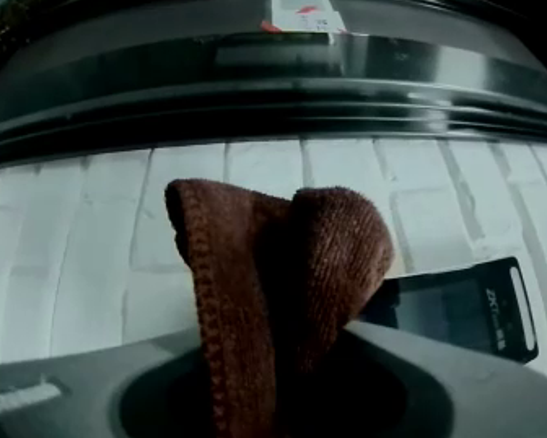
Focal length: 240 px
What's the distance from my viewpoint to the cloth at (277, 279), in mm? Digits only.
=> 89
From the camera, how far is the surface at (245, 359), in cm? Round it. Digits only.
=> 7
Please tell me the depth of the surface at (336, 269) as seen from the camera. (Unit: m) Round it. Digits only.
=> 0.08
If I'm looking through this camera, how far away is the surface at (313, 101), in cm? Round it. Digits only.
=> 17
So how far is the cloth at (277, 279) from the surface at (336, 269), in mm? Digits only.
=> 23
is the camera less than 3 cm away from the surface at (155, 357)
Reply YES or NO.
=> NO
